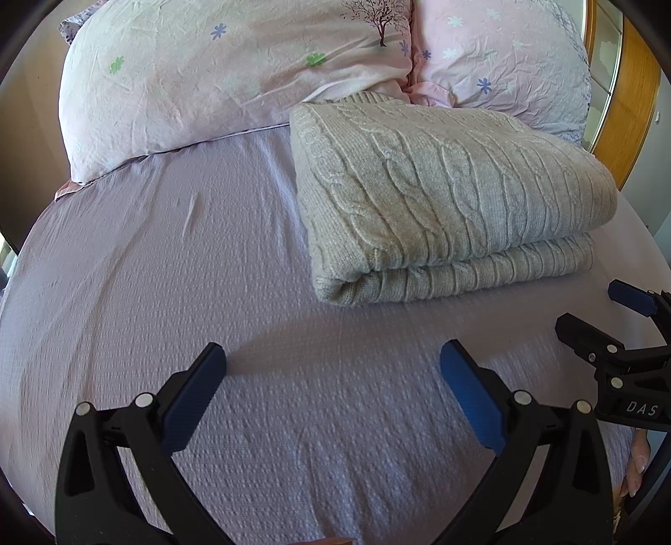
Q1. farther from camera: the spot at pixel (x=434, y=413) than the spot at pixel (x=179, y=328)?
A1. No

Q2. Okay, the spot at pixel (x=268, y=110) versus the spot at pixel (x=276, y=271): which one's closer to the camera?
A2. The spot at pixel (x=276, y=271) is the nearer one.

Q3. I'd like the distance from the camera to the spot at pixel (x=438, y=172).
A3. Depth: 10.5 centimetres.

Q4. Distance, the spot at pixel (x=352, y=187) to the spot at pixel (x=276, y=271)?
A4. 6.6 centimetres

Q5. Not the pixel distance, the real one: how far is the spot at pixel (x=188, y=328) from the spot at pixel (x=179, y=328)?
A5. Around 0.6 centimetres, point to point.

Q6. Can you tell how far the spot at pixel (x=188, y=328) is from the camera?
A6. It's 12.4 centimetres away.

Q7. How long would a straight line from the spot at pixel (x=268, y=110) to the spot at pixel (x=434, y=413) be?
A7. It comes to 30.4 centimetres.

